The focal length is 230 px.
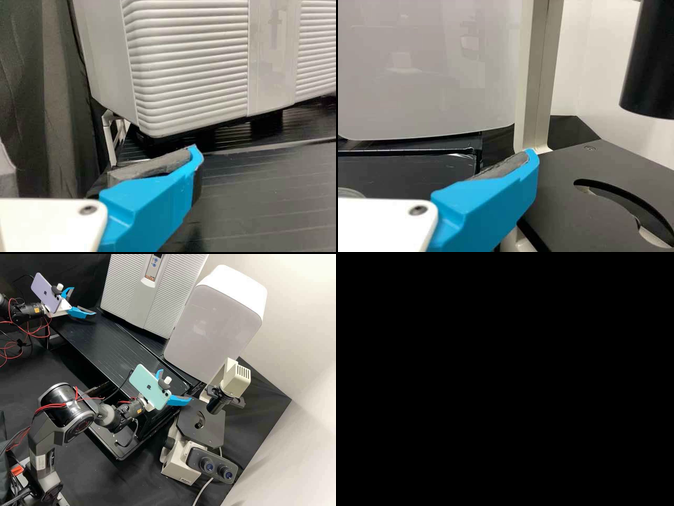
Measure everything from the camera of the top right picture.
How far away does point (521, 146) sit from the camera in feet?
0.96
